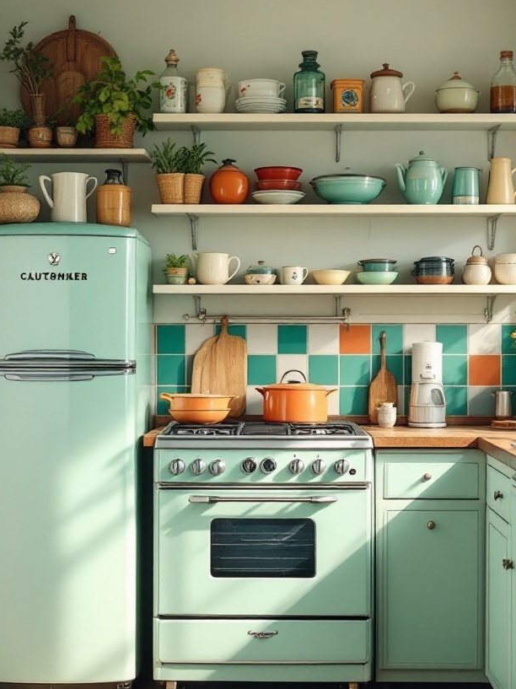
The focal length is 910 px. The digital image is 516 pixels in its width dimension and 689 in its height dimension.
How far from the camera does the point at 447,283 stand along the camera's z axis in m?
3.67

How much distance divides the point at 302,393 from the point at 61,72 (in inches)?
66.6

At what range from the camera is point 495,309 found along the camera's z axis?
3.86 m

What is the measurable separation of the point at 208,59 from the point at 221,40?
0.10 metres

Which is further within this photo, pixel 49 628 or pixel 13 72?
pixel 13 72

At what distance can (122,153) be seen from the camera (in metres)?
3.64

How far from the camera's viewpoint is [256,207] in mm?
3620

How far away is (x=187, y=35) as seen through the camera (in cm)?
387

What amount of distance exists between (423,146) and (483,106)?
0.97 ft

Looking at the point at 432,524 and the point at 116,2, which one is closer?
the point at 432,524

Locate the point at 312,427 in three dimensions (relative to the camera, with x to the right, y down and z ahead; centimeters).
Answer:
(21, 31, 344)

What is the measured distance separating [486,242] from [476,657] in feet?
5.51

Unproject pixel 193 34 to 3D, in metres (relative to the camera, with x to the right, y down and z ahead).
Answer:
(-0.27, -1.31, 3.87)

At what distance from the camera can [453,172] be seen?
151 inches

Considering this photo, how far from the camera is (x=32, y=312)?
327 centimetres

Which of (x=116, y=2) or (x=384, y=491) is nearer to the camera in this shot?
(x=384, y=491)

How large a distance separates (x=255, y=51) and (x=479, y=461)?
194 centimetres

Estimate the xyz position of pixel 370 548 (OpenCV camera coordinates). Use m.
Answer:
(0.41, 0.74, 3.26)

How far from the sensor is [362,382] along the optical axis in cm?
385

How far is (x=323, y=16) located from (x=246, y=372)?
1535 mm

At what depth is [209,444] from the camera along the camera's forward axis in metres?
3.26
